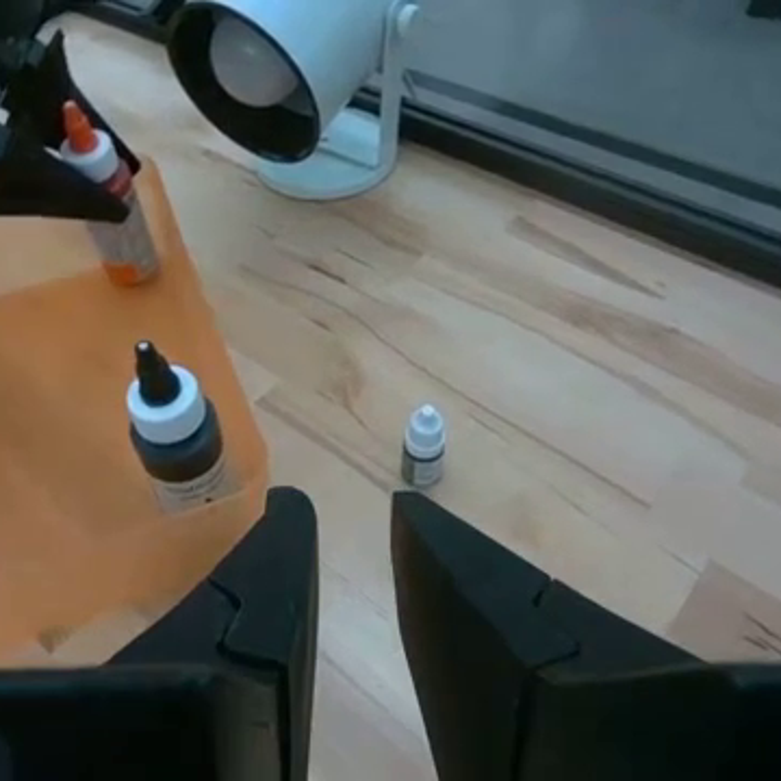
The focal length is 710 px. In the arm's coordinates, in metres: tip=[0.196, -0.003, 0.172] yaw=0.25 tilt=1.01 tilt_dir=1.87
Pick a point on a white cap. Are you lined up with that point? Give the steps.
White cap: at (426, 437)
Where the gripper would land if lowered vertically: (353, 762)
Offset right in the image: about 0.039 m
Offset up in the image: about 0.125 m
Image right, in the arm's axes = (cos(yaw), sin(yaw)) = (cos(0.25), sin(0.25)) = (0.969, 0.247)
Image up, in the arm's axes = (-sin(yaw), cos(yaw)) = (-0.247, 0.969)
Move = offset right * image right + offset up * image up = 0.039 * (0.969, 0.247) + 0.125 * (-0.247, 0.969) = (0.007, 0.131) m
New position = tip + move = (0.196, -0.003) + (0.007, 0.131) = (0.203, 0.128) m
Distance to move = sqrt(0.007^2 + 0.131^2) = 0.131 m
Lined up (within 0.02 m)? 0.131 >= 0.02, so no
